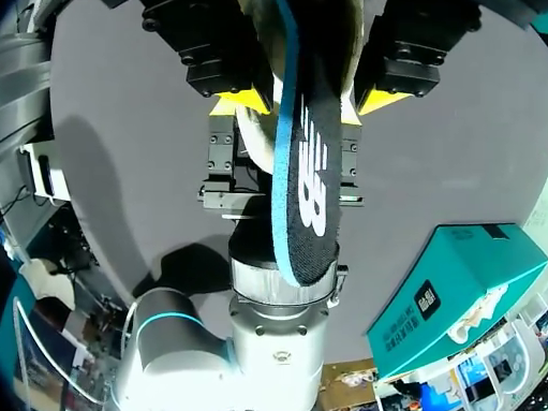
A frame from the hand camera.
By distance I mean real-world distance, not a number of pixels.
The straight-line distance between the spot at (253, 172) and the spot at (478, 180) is 33.4 cm.
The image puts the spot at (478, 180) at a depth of 24.2 cm.
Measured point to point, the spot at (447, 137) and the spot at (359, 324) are 43.8 cm apart.
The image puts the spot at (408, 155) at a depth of 23.0 cm.
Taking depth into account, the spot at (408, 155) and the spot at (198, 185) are 25.3 cm apart.
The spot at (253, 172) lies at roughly 24.8 cm from the camera.
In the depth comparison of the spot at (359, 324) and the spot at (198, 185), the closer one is the spot at (198, 185).
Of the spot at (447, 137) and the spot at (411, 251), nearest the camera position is the spot at (447, 137).
